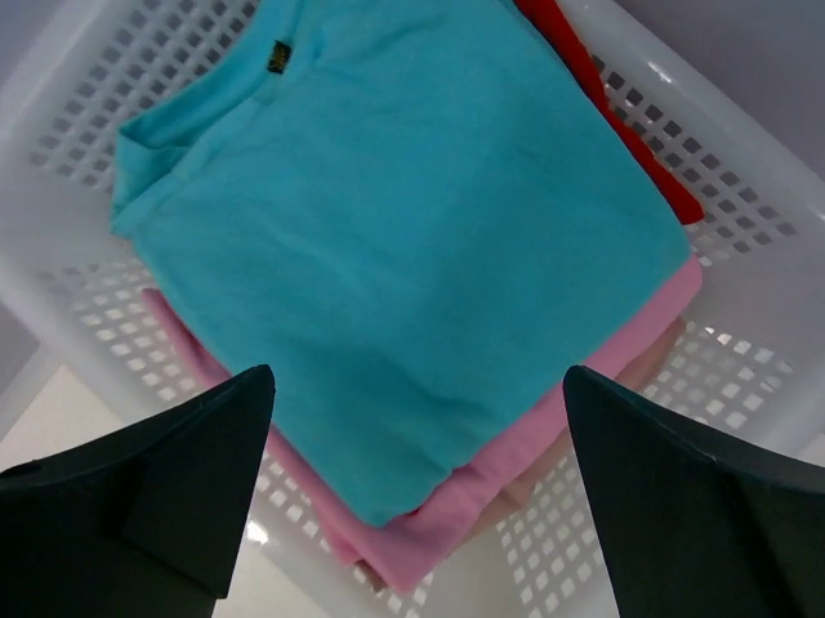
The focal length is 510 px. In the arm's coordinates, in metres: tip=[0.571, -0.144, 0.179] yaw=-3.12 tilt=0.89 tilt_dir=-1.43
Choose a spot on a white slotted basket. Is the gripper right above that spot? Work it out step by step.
White slotted basket: at (745, 372)
Going straight down, the gripper lands at: (445, 356)
Error right in the image ~ 0.137 m
Error up in the image ~ -0.007 m
Image right, in the arm's axes = (cos(yaw), sin(yaw)) = (cos(-3.12), sin(-3.12)) = (-1.000, -0.022)
Image up, in the arm's axes = (-sin(yaw), cos(yaw)) = (0.022, -1.000)
Move = error right * image right + error up * image up = 0.137 * (-1.000, -0.022) + (-0.007) * (0.022, -1.000) = (-0.137, 0.004) m
Goal = tip + move = (0.571, -0.144) + (-0.137, 0.004) = (0.434, -0.140) m
Length of the move = sqrt((-0.137)**2 + 0.004**2) = 0.137 m
Lined up (within 0.02 m)? 0.137 >= 0.02, so no
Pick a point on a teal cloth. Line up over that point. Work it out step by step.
Teal cloth: at (405, 222)
Going straight down, the gripper lands at: (445, 356)
Error right in the image ~ -0.018 m
Error up in the image ~ 0.061 m
Image right, in the arm's axes = (cos(yaw), sin(yaw)) = (cos(-3.12), sin(-3.12)) = (-1.000, -0.022)
Image up, in the arm's axes = (-sin(yaw), cos(yaw)) = (0.022, -1.000)
Move = error right * image right + error up * image up = -0.018 * (-1.000, -0.022) + 0.061 * (0.022, -1.000) = (0.019, -0.061) m
Goal = tip + move = (0.571, -0.144) + (0.019, -0.061) = (0.590, -0.205) m
Length of the move = sqrt(0.019**2 + (-0.061)**2) = 0.064 m
Lined up before moving (within 0.02 m)? 0.064 >= 0.02, so no
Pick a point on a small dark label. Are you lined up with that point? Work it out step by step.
Small dark label: at (281, 50)
Going straight down, the gripper lands at: (445, 356)
Error right in the image ~ -0.084 m
Error up in the image ~ 0.152 m
Image right, in the arm's axes = (cos(yaw), sin(yaw)) = (cos(-3.12), sin(-3.12)) = (-1.000, -0.022)
Image up, in the arm's axes = (-sin(yaw), cos(yaw)) = (0.022, -1.000)
Move = error right * image right + error up * image up = -0.084 * (-1.000, -0.022) + 0.152 * (0.022, -1.000) = (0.087, -0.150) m
Goal = tip + move = (0.571, -0.144) + (0.087, -0.150) = (0.658, -0.294) m
Length of the move = sqrt(0.087**2 + (-0.150)**2) = 0.173 m
Lined up (within 0.02 m)? 0.173 >= 0.02, so no
